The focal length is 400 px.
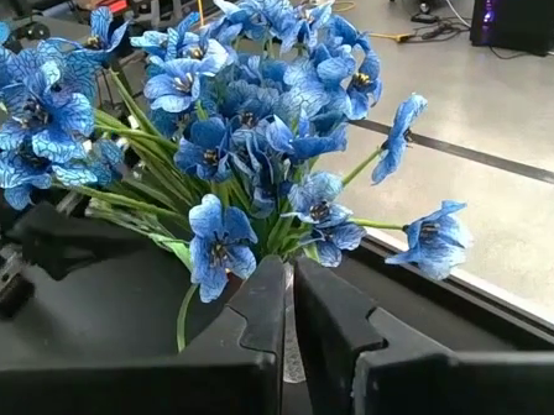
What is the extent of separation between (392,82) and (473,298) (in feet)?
7.726

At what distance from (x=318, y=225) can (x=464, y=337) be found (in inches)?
11.16

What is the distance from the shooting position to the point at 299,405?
1.185 ft

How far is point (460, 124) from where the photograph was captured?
6.765 feet

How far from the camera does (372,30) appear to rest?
3.132m

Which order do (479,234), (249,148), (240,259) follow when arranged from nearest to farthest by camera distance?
(240,259) < (249,148) < (479,234)

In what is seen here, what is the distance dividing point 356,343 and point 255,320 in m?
0.017

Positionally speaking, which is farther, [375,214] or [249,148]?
[375,214]

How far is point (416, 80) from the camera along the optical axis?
2466 millimetres

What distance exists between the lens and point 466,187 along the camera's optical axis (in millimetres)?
1730

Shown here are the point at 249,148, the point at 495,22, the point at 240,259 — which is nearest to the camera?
the point at 240,259

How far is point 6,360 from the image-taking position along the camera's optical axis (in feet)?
1.467

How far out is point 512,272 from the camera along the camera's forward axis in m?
1.390

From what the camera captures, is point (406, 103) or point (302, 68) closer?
point (406, 103)

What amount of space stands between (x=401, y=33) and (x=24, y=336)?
10.341ft

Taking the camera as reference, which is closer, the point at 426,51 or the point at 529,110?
the point at 529,110

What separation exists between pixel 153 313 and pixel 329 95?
37.5 cm

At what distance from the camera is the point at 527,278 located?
1366mm

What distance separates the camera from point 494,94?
86.73 inches

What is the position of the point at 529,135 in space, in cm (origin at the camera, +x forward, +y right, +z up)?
(190.1, 116.8, 33.5)

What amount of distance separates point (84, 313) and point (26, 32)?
2.705 ft

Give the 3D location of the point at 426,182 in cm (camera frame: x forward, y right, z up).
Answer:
(179.2, 65.2, 11.2)

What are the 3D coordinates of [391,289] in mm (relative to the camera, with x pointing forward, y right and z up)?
(436, 122, -88)
